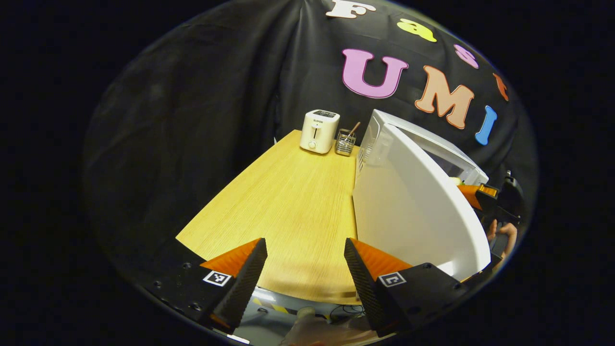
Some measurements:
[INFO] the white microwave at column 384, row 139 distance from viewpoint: 28.8 centimeters
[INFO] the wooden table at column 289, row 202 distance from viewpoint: 38.1 centimeters
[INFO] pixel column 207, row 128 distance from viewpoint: 39.7 centimeters
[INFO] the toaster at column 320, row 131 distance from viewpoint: 56.5 centimeters
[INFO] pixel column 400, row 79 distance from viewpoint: 48.4 centimeters
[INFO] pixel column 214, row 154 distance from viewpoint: 46.9 centimeters
